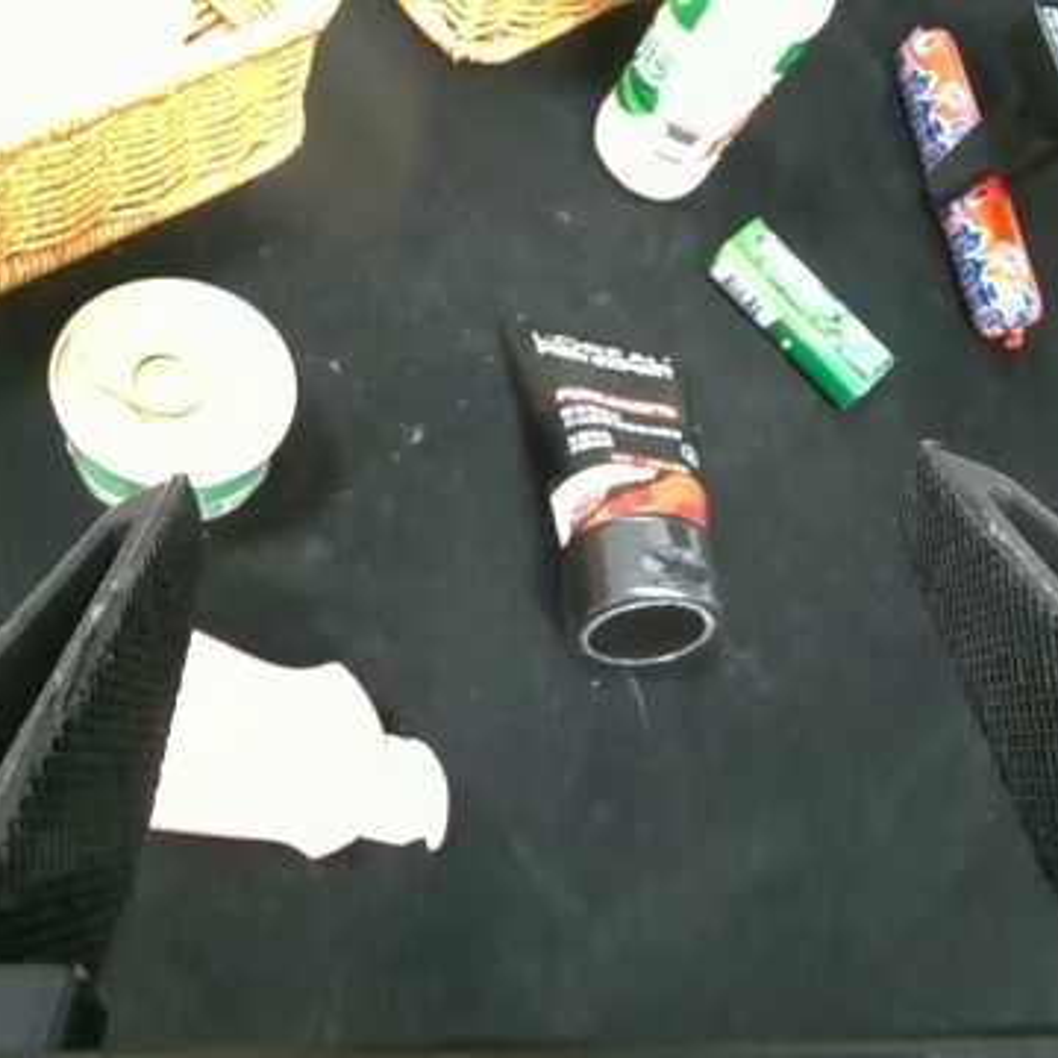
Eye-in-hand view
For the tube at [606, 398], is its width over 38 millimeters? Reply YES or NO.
YES.
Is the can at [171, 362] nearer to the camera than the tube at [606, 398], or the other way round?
can
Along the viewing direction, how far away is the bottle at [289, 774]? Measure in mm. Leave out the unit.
243
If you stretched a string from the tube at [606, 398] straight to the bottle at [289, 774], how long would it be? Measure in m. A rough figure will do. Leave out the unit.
0.16
